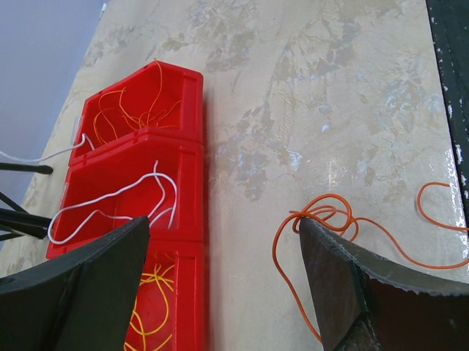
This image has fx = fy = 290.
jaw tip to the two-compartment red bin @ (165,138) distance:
0.206 metres
